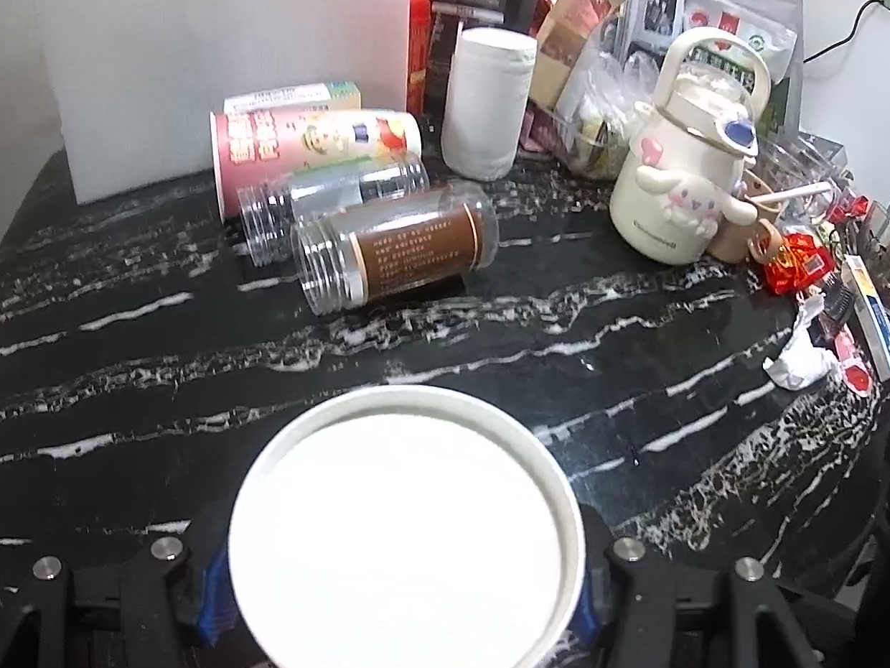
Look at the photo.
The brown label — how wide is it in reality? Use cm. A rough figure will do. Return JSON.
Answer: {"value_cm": 4}
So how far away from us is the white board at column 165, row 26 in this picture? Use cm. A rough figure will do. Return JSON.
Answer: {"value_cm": 28}
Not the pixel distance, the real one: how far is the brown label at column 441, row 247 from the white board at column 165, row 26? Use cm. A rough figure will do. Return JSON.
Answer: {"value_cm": 33}
